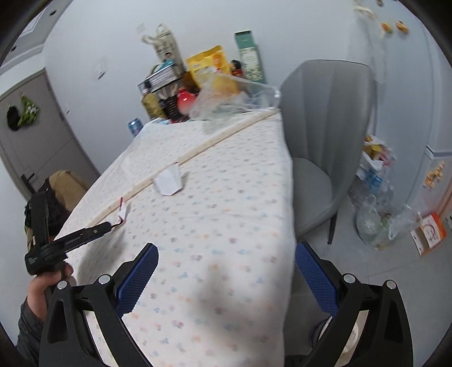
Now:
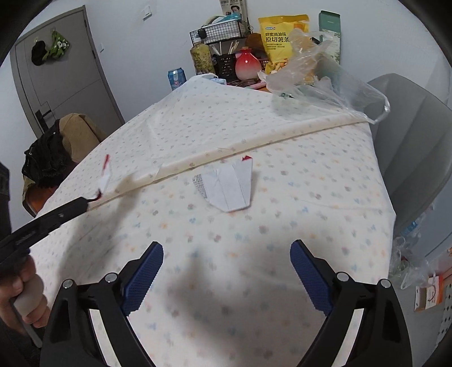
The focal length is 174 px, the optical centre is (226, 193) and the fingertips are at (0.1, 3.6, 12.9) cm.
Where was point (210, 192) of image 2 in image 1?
[160, 187]
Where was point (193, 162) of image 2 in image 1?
[152, 178]
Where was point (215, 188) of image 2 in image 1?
[162, 184]
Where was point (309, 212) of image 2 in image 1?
[218, 180]
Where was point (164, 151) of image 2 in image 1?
[136, 179]
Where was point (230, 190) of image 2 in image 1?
[169, 182]
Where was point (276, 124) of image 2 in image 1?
[203, 141]
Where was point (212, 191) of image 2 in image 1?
[161, 186]
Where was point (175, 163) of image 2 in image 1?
[142, 181]
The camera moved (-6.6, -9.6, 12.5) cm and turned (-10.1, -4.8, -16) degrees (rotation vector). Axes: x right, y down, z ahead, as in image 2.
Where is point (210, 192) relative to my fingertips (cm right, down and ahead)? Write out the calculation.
Match in image 1: (160, 187)
Lens distortion: small
With the camera's turn undone = (160, 187) rotated by (10.1, 4.8, 16) degrees = (183, 141)
Parallax in y = 141 − 192 = -51 px
Pixels from centre = 141 − 193 = -52 px
Depth = (focal length × move down − pixels from centre × move ahead) ÷ parallax = (174 × (-9.6) − (-52) × 12.5) ÷ (-51) = (-1670.4 − (-650)) ÷ (-51) = -1020.4 ÷ (-51) = 20.0 cm
Right of the camera = (x − centre x) × depth ÷ focal length = (210 − 226) × 20.0 ÷ 174 = -1.8 cm
Down from the camera = (y − centre y) × depth ÷ focal length = (192 − 193) × 20.0 ÷ 174 = -0.1 cm
From the fingertips = (right, down, depth) − fingertips = (-1.8, -0.1, 20.0) − (0.1, 3.6, 12.9) = (-1.9, -3.7, 7.1) cm
Between the fingers? no
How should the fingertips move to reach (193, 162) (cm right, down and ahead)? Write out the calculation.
Match in image 1: (152, 178)
Lens distortion: too large to triangulate
Depth by eye ≈ 24.4 cm
Right of the camera ≈ -4.7 cm
Down from the camera ≈ -4.5 cm
From the fingertips = (right, down, depth) − fingertips = (-4.7, -4.5, 24.4) − (0.1, 3.6, 12.9) = (-4.8, -8.1, 11.5) cm
Between the fingers? no
